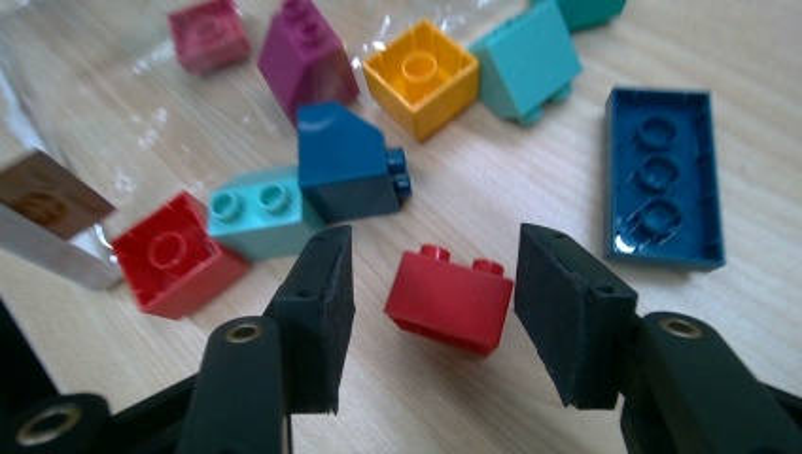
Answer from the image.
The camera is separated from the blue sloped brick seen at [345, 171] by 130 mm.
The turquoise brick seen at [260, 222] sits 131 mm from the camera.
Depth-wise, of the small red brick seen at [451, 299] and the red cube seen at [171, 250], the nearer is the small red brick.
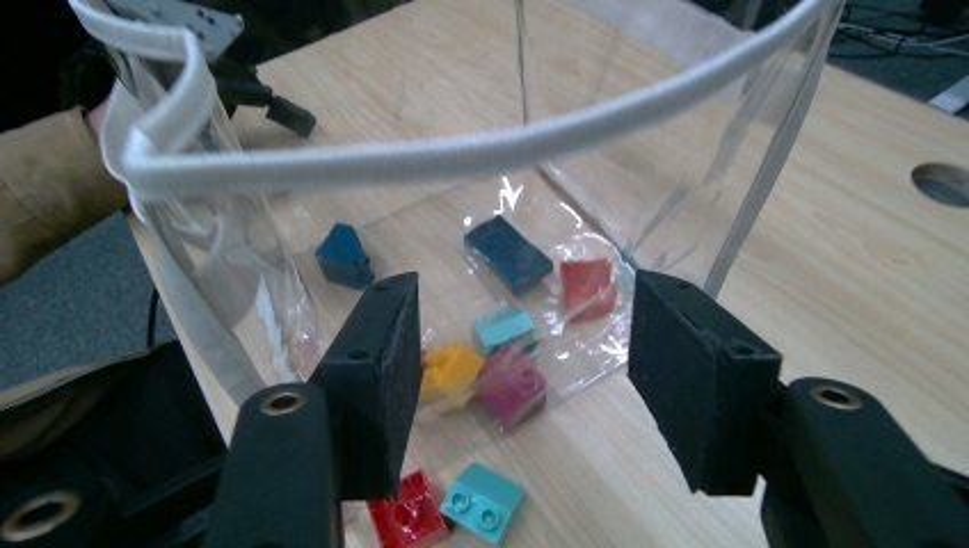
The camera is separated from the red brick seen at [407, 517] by 249 mm.
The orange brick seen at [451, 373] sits 271 mm from the camera.
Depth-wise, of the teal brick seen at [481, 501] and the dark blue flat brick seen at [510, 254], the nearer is the teal brick.
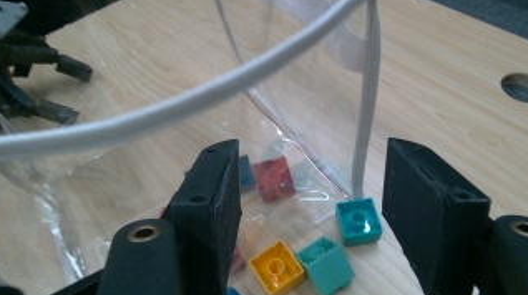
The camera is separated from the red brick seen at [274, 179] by 326 mm.
